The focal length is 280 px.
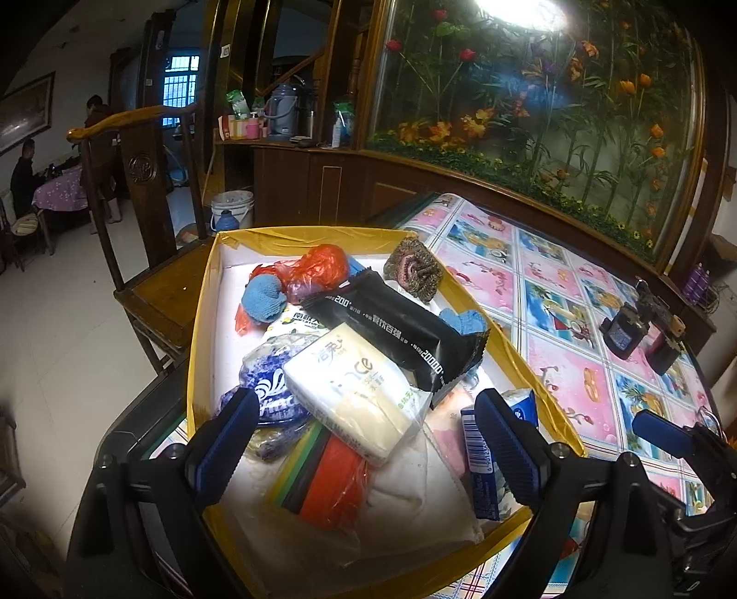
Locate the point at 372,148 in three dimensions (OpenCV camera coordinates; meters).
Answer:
(0.029, -0.876, 1.357)

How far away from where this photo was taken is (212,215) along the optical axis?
67.37 inches

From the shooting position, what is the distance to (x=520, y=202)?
3.727ft

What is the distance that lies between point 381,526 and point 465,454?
2.69 inches

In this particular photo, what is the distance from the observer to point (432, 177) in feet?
4.172

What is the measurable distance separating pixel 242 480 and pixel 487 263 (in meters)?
0.440

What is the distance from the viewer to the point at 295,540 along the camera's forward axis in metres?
0.108

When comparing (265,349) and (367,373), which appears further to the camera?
(265,349)

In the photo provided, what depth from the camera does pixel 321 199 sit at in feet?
4.919

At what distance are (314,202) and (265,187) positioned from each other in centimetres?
35.1

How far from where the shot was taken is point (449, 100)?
1.072 meters

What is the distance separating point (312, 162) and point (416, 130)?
570mm

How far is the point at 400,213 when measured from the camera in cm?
51.8

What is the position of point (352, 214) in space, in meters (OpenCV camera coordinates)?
(-0.086, -0.551, 1.570)

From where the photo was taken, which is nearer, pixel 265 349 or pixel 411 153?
pixel 265 349

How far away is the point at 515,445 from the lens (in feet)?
0.241

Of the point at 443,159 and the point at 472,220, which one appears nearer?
the point at 472,220
